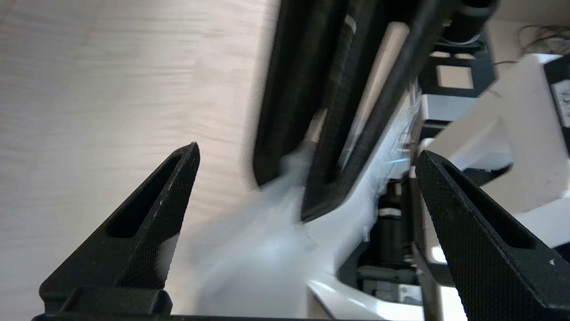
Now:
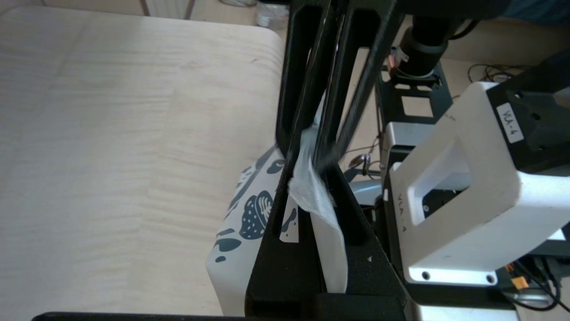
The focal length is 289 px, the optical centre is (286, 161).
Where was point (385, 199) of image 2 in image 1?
[412, 176]
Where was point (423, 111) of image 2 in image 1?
[462, 82]
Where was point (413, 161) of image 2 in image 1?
[446, 138]
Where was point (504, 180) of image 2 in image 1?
[552, 168]
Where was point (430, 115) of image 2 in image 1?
[470, 87]
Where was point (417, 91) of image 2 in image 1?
[456, 59]
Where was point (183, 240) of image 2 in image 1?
[206, 216]
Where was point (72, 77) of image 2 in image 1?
[96, 47]
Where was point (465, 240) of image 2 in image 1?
hidden
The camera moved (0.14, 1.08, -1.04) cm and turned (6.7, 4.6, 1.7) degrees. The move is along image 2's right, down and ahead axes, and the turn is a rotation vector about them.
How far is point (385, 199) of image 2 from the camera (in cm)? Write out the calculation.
In image 1: (412, 176)
Lens distortion: small
With the camera's turn undone = (412, 176) rotated by (-6.7, -4.6, -1.7) degrees = (387, 206)
Disparity in y = 206 − 199 = 7 px, too small to triangulate
Depth ≈ 50.7 cm
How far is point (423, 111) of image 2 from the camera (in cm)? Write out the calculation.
In image 1: (462, 82)
Lens distortion: small
With the camera's turn undone = (462, 82) rotated by (-6.7, -4.6, -1.7) degrees = (426, 115)
Disparity in y = 115 − 111 = 4 px, too small to triangulate
Depth ≈ 59.1 cm
